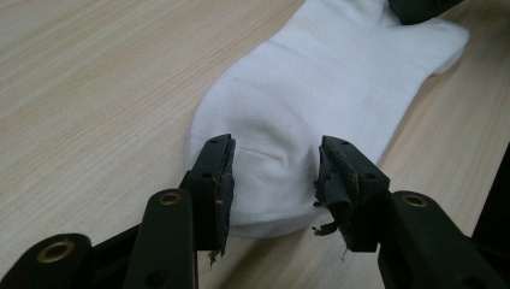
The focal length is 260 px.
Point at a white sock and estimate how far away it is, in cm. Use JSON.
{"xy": [313, 95], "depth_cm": 12.3}
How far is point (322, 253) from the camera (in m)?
0.106
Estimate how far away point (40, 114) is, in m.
0.117
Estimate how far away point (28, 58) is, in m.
0.130
